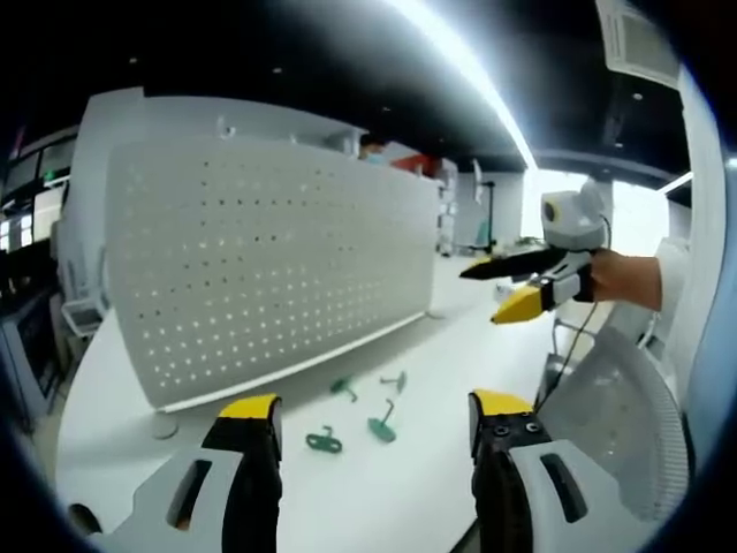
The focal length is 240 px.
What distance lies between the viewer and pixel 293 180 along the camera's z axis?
0.329 m

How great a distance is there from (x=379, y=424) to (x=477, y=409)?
0.236 m

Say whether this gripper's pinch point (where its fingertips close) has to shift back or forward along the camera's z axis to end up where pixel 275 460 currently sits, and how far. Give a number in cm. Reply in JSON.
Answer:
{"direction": "back", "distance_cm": 5.5}

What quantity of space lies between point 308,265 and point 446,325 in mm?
409

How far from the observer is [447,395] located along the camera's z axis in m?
0.346

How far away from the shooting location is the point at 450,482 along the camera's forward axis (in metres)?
0.190

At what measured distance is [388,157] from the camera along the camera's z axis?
391.0cm

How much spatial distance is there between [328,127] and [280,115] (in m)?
0.792

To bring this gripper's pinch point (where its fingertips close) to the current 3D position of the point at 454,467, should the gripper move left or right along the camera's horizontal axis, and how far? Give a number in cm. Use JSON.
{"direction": "right", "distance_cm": 9.7}

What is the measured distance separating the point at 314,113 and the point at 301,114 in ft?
0.754

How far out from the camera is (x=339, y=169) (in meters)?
0.386

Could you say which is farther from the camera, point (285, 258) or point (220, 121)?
point (220, 121)

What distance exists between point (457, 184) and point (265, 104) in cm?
412.8

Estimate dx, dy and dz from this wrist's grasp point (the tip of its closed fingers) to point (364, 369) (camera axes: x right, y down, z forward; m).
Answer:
(-0.011, 0.106, 0.298)

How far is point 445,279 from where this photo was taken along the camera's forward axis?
1.157 m

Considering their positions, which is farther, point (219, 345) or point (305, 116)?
point (305, 116)

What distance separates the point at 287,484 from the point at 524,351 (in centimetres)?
52.4

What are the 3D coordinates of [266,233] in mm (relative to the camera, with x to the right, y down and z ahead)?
(-150, -69, 320)

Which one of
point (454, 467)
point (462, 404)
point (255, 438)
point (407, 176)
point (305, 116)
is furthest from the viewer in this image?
point (305, 116)

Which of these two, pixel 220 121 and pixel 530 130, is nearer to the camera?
pixel 220 121

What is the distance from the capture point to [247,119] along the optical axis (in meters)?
2.195

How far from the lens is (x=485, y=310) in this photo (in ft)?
2.421

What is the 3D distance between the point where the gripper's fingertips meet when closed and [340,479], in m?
0.180

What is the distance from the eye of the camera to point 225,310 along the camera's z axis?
29.3cm

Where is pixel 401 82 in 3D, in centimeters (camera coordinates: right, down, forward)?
(36.6, -251.7, 231.1)

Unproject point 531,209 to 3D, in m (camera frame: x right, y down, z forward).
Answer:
(3.396, -1.558, 4.257)

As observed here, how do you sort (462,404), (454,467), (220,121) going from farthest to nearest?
(220,121) → (462,404) → (454,467)
